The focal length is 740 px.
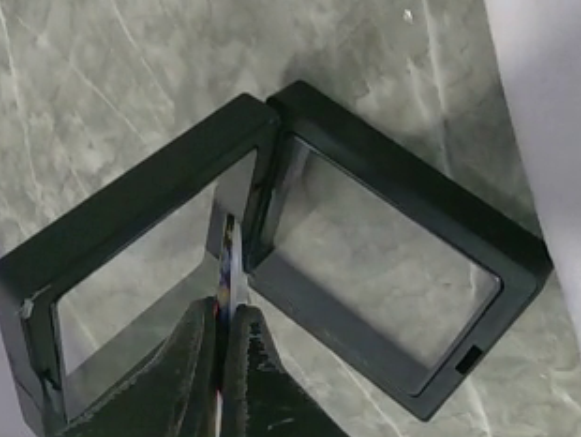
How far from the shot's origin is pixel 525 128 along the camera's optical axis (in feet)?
0.428

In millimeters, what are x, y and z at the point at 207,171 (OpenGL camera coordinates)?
(-17, 9, -149)

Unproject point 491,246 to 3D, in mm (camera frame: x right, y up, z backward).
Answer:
(40, -6, -148)

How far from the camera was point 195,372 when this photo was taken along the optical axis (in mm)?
99

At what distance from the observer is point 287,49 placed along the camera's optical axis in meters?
0.163

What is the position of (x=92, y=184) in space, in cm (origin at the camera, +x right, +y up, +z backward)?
(-7.0, 1.2, -25.9)

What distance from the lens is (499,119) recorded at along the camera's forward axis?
140mm

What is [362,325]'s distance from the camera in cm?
20.1

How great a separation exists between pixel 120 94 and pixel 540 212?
0.127 meters

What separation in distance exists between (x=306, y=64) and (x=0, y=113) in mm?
159

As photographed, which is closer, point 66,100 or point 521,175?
point 521,175

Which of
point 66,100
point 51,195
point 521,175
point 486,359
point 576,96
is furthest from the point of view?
point 51,195

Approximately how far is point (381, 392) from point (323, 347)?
2.2cm

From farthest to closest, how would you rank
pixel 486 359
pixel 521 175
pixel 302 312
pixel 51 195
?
pixel 51 195
pixel 302 312
pixel 486 359
pixel 521 175

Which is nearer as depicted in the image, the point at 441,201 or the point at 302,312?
the point at 441,201

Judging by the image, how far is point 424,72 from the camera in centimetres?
14.4

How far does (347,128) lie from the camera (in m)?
0.158

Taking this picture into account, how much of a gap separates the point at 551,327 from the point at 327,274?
61 millimetres

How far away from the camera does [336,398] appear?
238 millimetres

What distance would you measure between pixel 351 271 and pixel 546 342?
51 mm

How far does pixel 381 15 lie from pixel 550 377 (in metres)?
0.092

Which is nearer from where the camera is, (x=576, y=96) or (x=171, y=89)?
(x=576, y=96)

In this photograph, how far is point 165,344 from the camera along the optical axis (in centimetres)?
11.2
